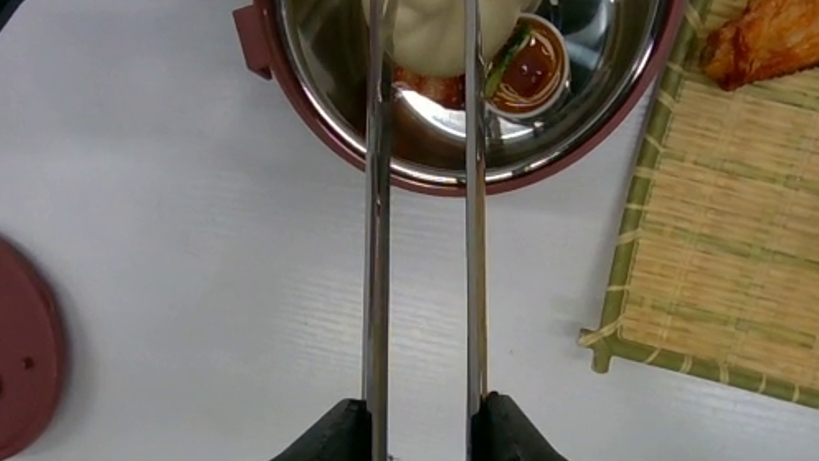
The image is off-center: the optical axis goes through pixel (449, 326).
Q1. Taking the point where the gripper's fingers meet when closed as the origin, give the x, y, z location of the fried wing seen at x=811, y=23 in centimetres along the camera axes, x right, y down, z forward.
A1. (14.9, -13.9, 10.6)

